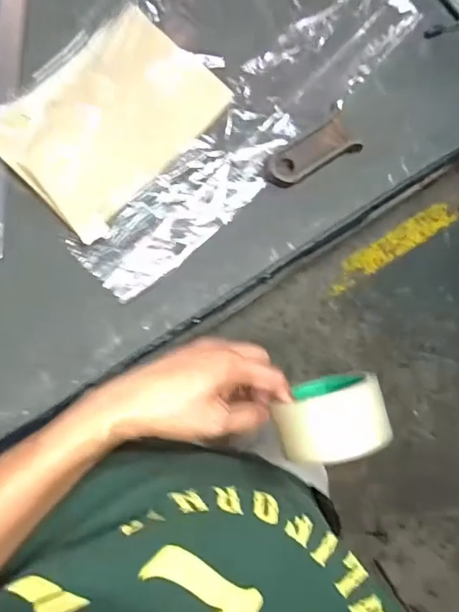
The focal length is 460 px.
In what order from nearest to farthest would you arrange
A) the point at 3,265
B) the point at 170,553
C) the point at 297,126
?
the point at 170,553, the point at 3,265, the point at 297,126

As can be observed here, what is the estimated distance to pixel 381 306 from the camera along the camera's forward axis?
4.965ft

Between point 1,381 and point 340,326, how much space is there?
1172 millimetres

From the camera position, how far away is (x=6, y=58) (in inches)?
21.35

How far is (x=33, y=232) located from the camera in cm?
51.1

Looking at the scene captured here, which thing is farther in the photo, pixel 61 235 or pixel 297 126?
pixel 297 126

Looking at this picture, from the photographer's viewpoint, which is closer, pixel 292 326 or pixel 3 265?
pixel 3 265

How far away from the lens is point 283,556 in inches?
12.29

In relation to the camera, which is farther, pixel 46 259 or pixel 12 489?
pixel 46 259

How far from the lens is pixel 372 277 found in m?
1.52

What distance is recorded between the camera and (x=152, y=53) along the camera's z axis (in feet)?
1.82

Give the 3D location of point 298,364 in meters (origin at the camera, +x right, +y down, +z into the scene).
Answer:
(0.209, 0.180, 1.405)

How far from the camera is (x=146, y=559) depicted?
0.28m

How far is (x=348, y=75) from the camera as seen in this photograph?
59.2cm

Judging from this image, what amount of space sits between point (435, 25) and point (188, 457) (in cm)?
61.3

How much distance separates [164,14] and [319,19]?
19.2cm

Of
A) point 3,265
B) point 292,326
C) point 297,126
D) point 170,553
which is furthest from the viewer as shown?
point 292,326

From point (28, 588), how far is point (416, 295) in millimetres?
1471

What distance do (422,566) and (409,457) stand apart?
13.38 inches

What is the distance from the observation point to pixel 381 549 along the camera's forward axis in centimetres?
144.0

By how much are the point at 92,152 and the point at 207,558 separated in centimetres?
44.1

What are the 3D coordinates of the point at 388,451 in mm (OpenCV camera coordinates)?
(512, 471, 1484)

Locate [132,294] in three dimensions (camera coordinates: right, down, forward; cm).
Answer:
(-10.6, -1.2, 50.0)
